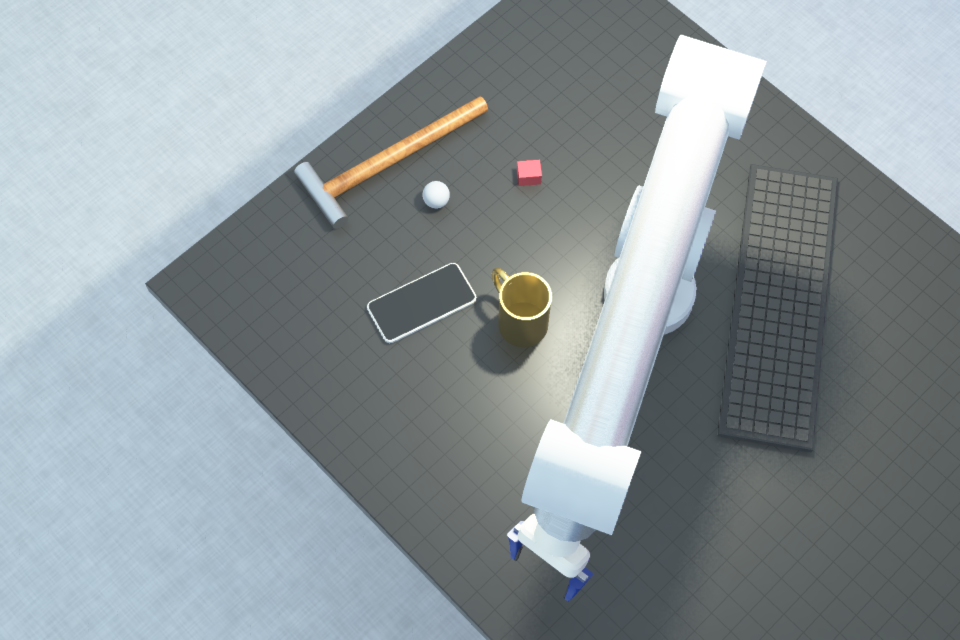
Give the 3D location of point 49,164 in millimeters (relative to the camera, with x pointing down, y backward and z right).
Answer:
(-310, -2821, -859)

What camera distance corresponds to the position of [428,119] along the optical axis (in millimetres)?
2154

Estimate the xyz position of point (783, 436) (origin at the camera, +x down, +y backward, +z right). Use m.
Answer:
(0.159, -1.928, 0.414)

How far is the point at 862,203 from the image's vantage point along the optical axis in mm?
2098

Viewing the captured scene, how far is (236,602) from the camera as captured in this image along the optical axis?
245.9cm

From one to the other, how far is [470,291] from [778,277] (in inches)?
17.40

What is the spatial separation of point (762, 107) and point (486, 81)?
0.425 m

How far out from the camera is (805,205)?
207.7cm

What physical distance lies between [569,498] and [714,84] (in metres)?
0.516

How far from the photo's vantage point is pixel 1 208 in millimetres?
2779

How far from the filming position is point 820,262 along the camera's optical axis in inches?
80.24

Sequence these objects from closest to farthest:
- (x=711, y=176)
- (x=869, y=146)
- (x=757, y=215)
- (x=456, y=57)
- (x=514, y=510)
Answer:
(x=711, y=176) → (x=514, y=510) → (x=757, y=215) → (x=456, y=57) → (x=869, y=146)

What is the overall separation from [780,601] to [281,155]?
144.1 cm

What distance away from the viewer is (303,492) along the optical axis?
2.542 metres

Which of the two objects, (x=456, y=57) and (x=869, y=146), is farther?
(x=869, y=146)

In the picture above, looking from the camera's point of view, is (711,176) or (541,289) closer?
(711,176)

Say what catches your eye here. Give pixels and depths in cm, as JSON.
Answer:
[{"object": "block", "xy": [529, 172], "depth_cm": 208.8}, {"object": "phone", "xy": [421, 302], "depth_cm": 201.8}]

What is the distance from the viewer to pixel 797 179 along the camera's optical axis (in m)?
2.095
